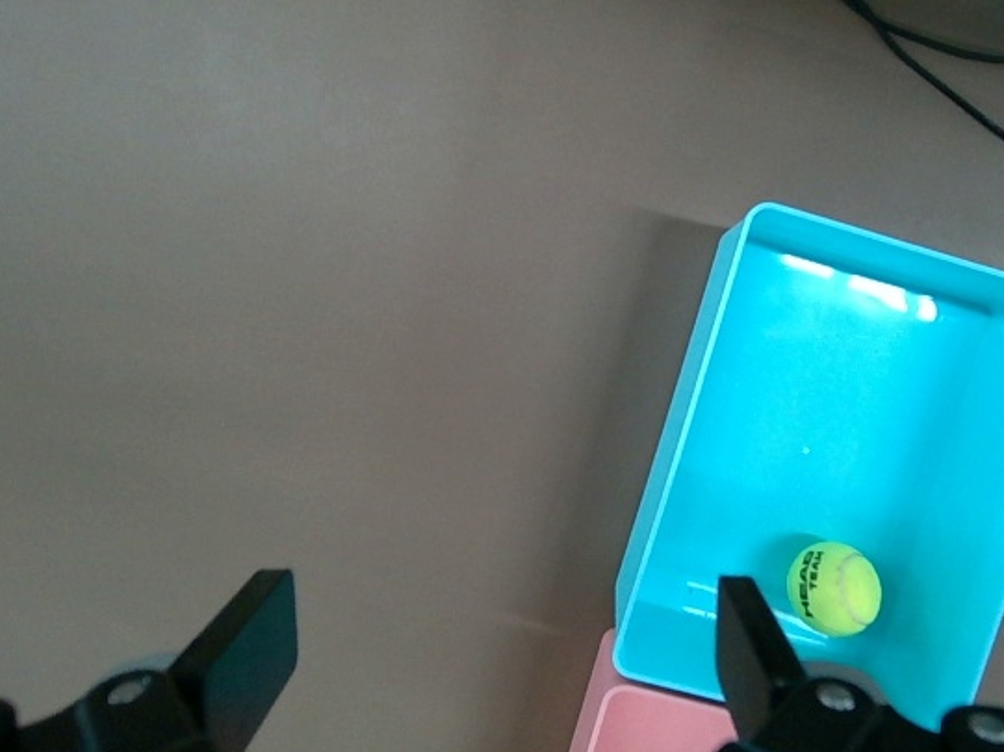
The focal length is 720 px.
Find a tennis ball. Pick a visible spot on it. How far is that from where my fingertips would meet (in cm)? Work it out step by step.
Where the fingertips would meet: at (512, 591), depth ≈ 16.4 cm
Tennis ball: at (834, 585), depth ≈ 49.7 cm
Forward = object depth − fingertip depth = 49.7 − 16.4 = 33.3 cm
Right of the fingertips ≈ 20.2 cm
Down from the fingertips ≈ 11.8 cm
Total distance = √(forward² + right² + down²) = √(33.3² + 20.2² + 11.8²) = 40.7 cm
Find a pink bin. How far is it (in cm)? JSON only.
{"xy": [635, 726], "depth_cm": 55.6}
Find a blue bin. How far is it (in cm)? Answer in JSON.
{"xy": [878, 390], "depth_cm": 54.9}
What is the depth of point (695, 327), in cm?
54.5
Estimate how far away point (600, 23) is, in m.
0.534
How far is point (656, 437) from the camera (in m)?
0.556
